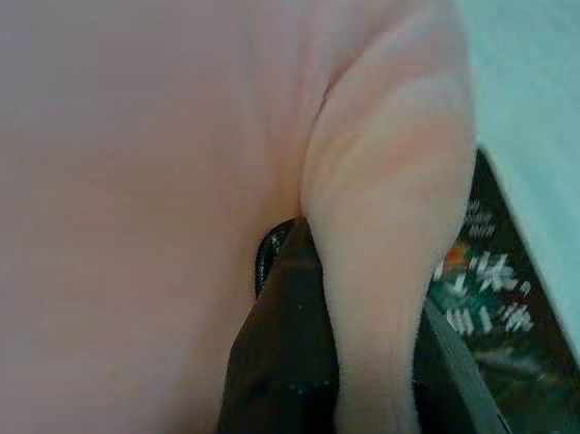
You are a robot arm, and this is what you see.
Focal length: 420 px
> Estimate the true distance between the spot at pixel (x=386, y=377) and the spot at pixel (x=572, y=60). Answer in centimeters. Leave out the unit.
37.1
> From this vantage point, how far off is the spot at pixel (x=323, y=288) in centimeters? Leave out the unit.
6.5
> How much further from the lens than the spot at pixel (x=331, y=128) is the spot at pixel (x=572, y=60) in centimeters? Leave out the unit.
23.4
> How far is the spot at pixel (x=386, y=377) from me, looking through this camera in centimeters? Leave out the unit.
5.7
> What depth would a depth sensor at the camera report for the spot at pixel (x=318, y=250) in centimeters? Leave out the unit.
7.1
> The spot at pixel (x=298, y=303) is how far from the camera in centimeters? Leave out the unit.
6.2
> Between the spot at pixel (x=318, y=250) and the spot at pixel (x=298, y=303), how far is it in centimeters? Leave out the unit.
1.2
